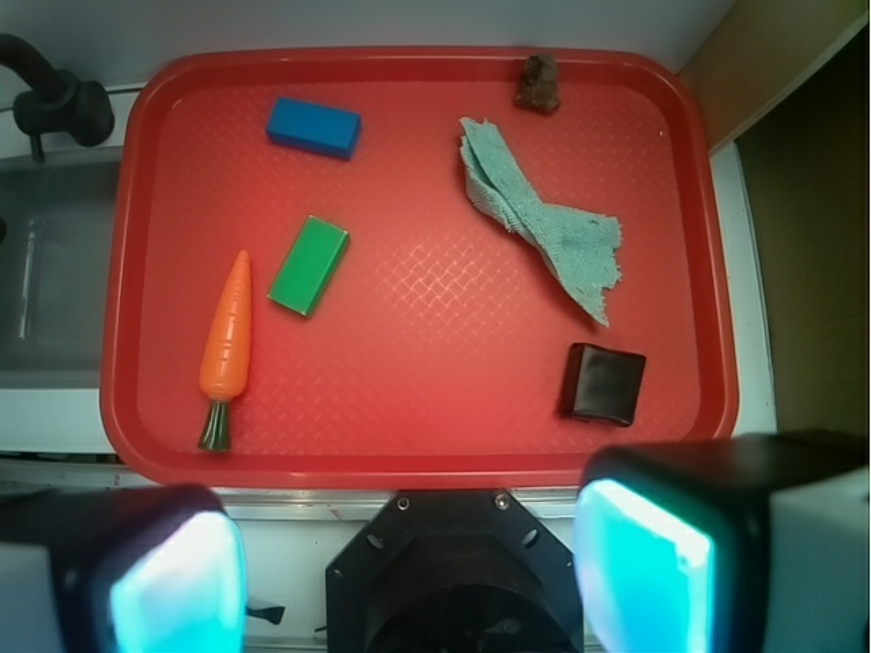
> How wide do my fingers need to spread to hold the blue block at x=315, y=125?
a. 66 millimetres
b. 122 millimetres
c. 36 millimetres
c
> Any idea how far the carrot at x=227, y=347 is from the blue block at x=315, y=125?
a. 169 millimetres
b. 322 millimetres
a
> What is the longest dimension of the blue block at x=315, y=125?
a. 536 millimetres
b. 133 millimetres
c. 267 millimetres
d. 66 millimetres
d
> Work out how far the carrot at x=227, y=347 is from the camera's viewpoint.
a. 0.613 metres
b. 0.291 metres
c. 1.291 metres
b
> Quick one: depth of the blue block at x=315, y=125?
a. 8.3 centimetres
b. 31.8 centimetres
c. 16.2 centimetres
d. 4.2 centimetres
b
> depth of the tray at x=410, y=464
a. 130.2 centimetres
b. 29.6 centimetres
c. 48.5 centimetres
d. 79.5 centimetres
b
